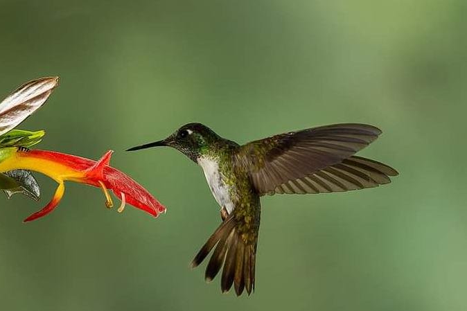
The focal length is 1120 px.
Measured from the camera, the flower at pixel (70, 173) is forty-two centimetres away.
The actual distance between the flower at pixel (70, 173) and the hummingbird at pixel (270, 176) is close to fifteen centimetres.
By my estimate, the hummingbird at pixel (270, 176) is fifty-five centimetres from the camera.
The spot at pixel (249, 242) sits fifty-five centimetres from the camera.
The depth of the spot at pixel (234, 278) is fifty-three centimetres.
Seen from the camera, the spot at pixel (190, 141) lies at a depth of fifty-two centimetres.
From where the picture was taken, the spot at pixel (372, 176) is about fifty-three centimetres away.
